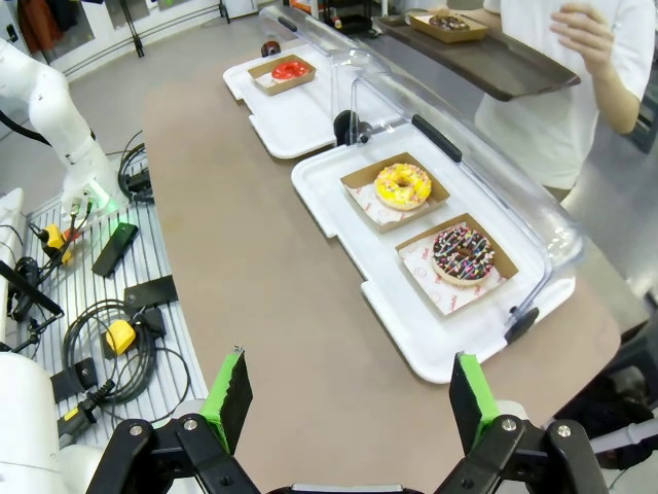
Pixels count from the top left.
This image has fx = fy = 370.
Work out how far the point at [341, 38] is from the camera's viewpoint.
About 643 mm from the camera.
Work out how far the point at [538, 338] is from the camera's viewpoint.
About 480 mm from the camera.
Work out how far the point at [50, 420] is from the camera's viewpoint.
About 276 mm from the camera.
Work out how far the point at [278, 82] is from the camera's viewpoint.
About 861 mm from the camera.
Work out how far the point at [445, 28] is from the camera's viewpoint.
About 636 mm from the camera.
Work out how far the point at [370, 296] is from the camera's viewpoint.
About 510 mm from the camera.
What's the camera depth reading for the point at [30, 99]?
573 mm or so.
